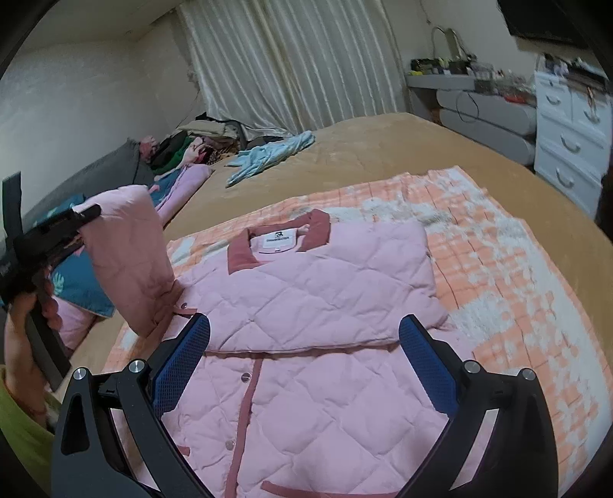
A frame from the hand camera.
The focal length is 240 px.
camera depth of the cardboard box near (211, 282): not found
3D dist pixel (253, 363) to the blanket near (498, 268): 39.8 cm
curtain (x, y): (287, 65)
depth at the small garment near (267, 157): 103.7 cm
